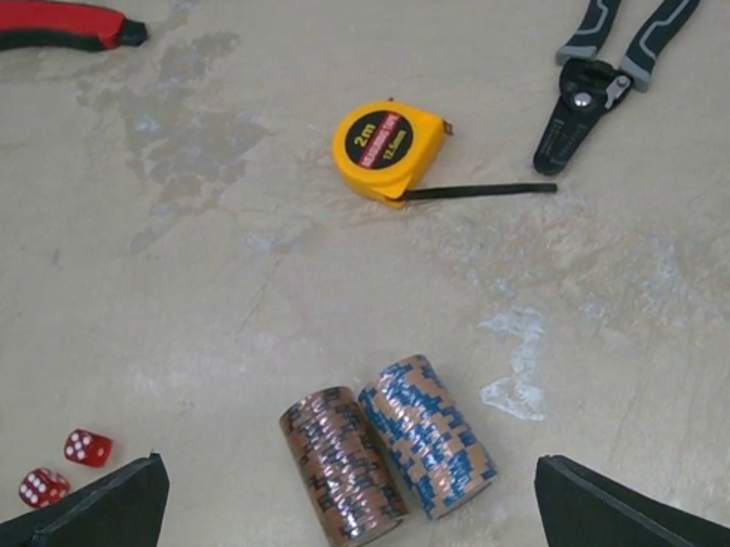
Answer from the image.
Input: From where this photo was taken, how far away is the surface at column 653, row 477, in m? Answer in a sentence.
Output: The camera is separated from the surface at column 653, row 477 by 0.293 meters.
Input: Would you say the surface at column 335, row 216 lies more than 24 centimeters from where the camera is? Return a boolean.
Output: true
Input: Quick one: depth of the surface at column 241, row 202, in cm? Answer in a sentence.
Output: The surface at column 241, row 202 appears at a camera distance of 40.3 centimeters.
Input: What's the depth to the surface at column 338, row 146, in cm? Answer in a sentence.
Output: From where the picture was taken, the surface at column 338, row 146 is about 37.9 centimeters away.
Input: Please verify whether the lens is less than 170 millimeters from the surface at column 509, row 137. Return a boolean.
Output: false
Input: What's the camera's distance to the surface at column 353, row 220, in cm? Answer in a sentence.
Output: In this image, the depth of the surface at column 353, row 220 is roughly 38.1 centimeters.
